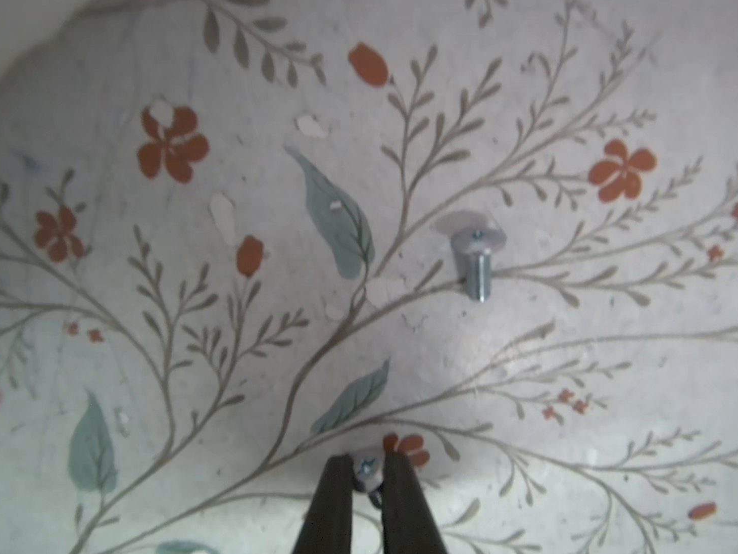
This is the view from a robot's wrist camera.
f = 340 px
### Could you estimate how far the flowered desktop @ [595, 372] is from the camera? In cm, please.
About 8.9 centimeters.

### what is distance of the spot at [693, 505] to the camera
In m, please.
About 0.098 meters.

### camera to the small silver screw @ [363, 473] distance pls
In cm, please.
About 9.3 centimeters.

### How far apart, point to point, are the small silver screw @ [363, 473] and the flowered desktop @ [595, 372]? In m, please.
About 0.068 meters.

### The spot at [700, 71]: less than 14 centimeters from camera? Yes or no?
Yes.

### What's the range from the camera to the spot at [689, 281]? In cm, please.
About 8.3 centimeters.

